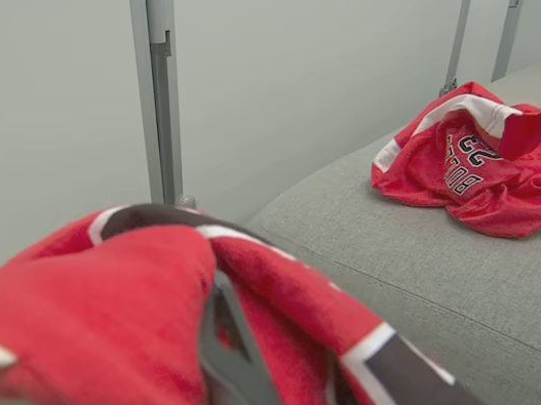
Going straight from the surface at (350, 128) to the surface at (316, 293) covers 1136 mm.
The segment joining the surface at (411, 58) and the surface at (534, 250) has a length of 967 mm.
The estimated distance from the surface at (98, 394) to the surface at (38, 174) is 586 mm.
Between the surface at (350, 128) and the surface at (534, 250), the one that comes first in depth is the surface at (534, 250).
From the camera's viewpoint, the farther of the surface at (98, 394) and the surface at (383, 86) is the surface at (383, 86).
Between the surface at (411, 58) and the surface at (316, 293), the one closer to the camera is the surface at (316, 293).
